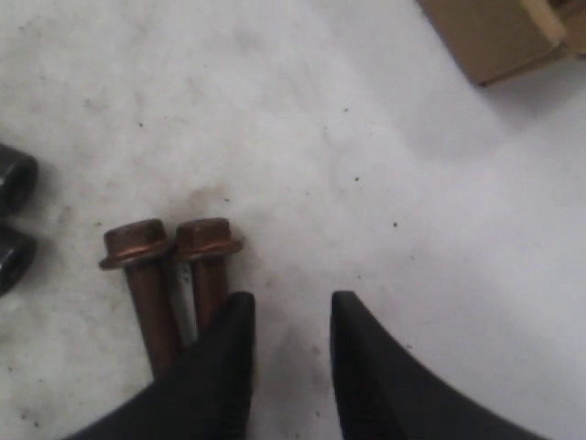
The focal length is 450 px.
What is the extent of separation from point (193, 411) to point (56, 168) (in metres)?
0.092

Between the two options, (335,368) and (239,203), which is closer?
(335,368)

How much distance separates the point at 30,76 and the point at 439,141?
125 millimetres

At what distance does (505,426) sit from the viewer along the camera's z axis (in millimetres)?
63

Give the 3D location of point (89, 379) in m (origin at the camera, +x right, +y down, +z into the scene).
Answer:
(-0.059, 0.052, 0.130)

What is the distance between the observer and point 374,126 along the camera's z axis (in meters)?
0.143

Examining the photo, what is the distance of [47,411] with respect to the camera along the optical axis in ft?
0.422

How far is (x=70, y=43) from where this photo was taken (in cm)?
13.1

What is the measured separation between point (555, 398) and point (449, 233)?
6.6 centimetres

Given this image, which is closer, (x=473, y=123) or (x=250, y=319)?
(x=250, y=319)

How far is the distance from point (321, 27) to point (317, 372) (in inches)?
4.22

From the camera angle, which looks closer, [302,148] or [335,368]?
[335,368]

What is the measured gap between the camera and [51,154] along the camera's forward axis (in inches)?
5.12

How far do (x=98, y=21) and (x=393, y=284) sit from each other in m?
0.119

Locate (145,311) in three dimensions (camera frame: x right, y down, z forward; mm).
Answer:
(-40, 30, 121)

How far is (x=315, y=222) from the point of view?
0.140 m

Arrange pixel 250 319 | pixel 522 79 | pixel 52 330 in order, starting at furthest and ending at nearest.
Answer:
pixel 522 79 > pixel 52 330 > pixel 250 319

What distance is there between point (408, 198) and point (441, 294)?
0.033m

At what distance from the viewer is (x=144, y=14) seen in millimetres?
134

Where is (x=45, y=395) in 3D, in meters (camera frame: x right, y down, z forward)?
(-0.071, 0.056, 0.129)

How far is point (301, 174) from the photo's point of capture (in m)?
0.140

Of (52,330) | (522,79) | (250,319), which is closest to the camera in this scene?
(250,319)

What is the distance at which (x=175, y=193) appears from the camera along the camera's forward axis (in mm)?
134
